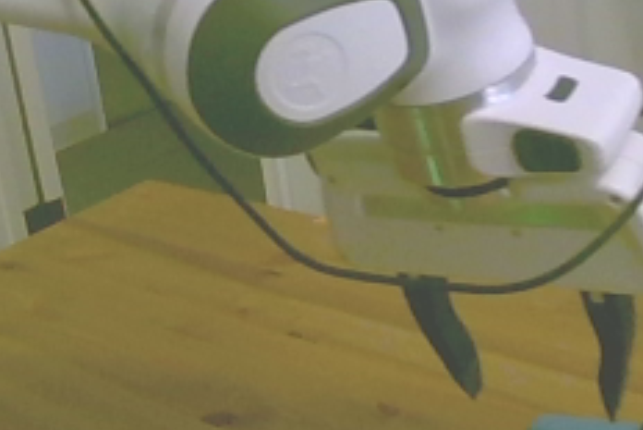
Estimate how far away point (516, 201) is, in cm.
55.2
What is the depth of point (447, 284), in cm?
62.5
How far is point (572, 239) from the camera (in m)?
0.54
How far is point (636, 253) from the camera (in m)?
0.53
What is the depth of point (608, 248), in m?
0.53
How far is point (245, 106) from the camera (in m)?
0.46
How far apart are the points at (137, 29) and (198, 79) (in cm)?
8.0
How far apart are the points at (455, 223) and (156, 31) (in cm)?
19.6
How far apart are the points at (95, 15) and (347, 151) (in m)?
0.16
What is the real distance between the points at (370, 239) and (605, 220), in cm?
14.3
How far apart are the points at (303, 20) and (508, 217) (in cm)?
17.8
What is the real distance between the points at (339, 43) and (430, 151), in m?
0.10
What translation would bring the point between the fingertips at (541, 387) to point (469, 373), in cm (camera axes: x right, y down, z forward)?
-4.0, -0.4, 1.4
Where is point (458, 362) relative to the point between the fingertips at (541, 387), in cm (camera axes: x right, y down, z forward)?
-4.7, -1.2, 0.9
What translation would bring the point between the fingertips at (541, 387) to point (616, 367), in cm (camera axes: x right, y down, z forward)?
3.0, -2.4, -4.6
